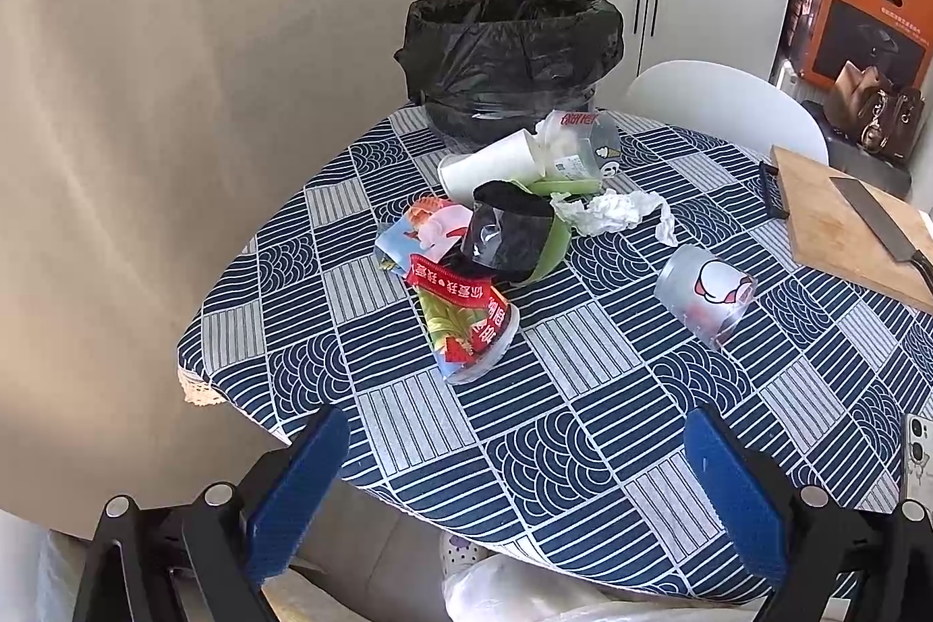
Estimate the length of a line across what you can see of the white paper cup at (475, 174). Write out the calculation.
True size ≈ 9.2 cm
Edge pixels: (443, 186), (534, 153)
Size in the image = √((534 − 443)² + (186 − 153)²) = 97 px
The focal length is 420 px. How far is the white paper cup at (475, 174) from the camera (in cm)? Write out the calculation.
Depth = focal length × true size / size in the image = 420 × 9.2 / 97 = 39.8 cm
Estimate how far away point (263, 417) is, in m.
0.291
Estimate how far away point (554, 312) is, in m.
0.360
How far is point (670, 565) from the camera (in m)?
0.222
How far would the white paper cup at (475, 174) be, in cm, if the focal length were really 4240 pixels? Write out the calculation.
Depth = focal length × true size / size in the image = 4240 × 9.2 / 97 = 402.1 cm
